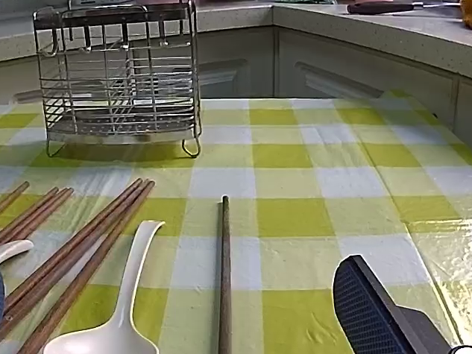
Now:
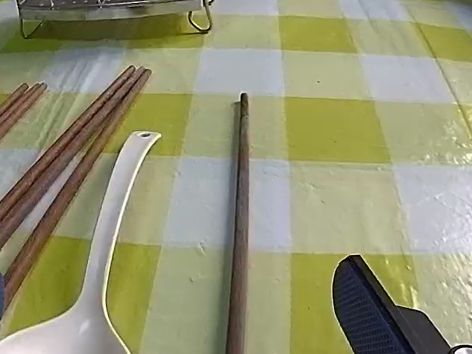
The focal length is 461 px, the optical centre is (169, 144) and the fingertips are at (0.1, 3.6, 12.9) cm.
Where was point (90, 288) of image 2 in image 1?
[120, 310]
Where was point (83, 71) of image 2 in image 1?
[101, 181]
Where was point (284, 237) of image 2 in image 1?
[257, 282]
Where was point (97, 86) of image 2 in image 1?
[113, 192]
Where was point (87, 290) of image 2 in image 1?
[118, 311]
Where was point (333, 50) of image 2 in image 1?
[295, 166]
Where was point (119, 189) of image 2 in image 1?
[137, 254]
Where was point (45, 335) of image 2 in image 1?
[89, 335]
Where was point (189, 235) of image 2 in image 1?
[188, 282]
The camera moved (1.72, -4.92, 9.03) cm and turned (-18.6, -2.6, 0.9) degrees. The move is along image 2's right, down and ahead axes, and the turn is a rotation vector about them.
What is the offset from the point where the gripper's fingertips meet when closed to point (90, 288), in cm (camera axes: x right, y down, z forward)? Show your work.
Match in image 1: (120, 310)
Lens distortion: small
Corrected for the turn = (120, 310) rotated by (18.6, 2.6, -0.9) degrees = (145, 154)
Shift in y = 154 - 288 = -134 px
Pixels from centre = 154 - 144 = 10 px
Depth = (focal length · move down - pixels from centre · move ahead) / shift = (461 · (-4.92) - 10 · 9.03) / (-134) = (-2268.12 - 90.3) / (-134) = -2358.42 / (-134) = 17.6 cm
Right of the camera ≈ -3.2 cm
Down from the camera ≈ 5.8 cm
Offset = (right, down, depth) - fingertips = (-3.2, 5.8, 17.6) - (0.1, 3.6, 12.9) = (-3.3, 2.2, 4.7) cm
Between the fingers? no
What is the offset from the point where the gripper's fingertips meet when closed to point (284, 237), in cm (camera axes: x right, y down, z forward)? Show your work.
Match in image 1: (257, 282)
Lens distortion: small
Corrected for the turn = (257, 282) rotated by (18.6, 2.6, -0.9) degrees = (276, 127)
Shift in y = 127 - 237 = -110 px
Pixels from centre = 127 - 144 = -17 px
Depth = (focal length · move down - pixels from centre · move ahead) / shift = (461 · (-4.92) - (-17) · 9.03) / (-110) = (-2268.12 - (-153.51)) / (-110) = -2114.61 / (-110) = 19.2 cm
Right of the camera ≈ 5.0 cm
Down from the camera ≈ 4.0 cm
Offset = (right, down, depth) - fingertips = (5.0, 4.0, 19.2) - (0.1, 3.6, 12.9) = (4.9, 0.4, 6.3) cm
Between the fingers? no
